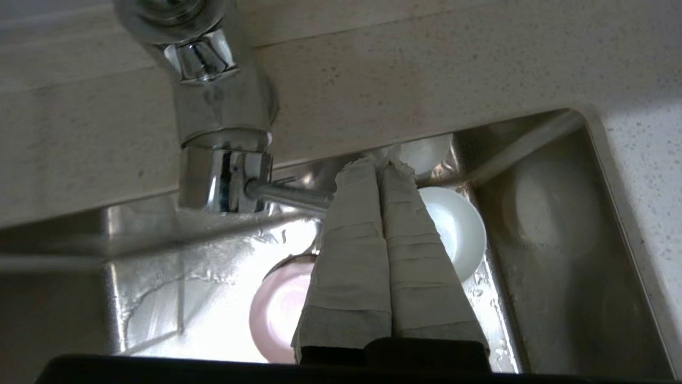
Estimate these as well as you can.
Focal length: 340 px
How far would I have to move to get from the point at 518,336 to the pink bowl located at 277,311 in a straight line? A rough figure will do. 30 cm
How far would I have to move to get from the point at 118,151 to the point at 57,157 in a straight line? A rough figure will do. 4 cm
How far would I have to move to get from the point at 603,55 to the point at 611,120 in a straight line? A rough figure will do. 5 cm
How far would I have to move to get from the point at 558,83 to the point at 524,328 in a straight line? A rough figure will do. 30 cm
How far does the pink bowl located at 277,311 lie from the point of view of this shot? A rough figure will do. 41 cm
distance from camera to the point at 518,336? A rough figure will do. 42 cm
Hey, which is nearer the camera, the point at 57,157 or the point at 558,83? the point at 57,157
Less than 17 cm from the camera: is that where the point at 524,328 is? Yes or no? no
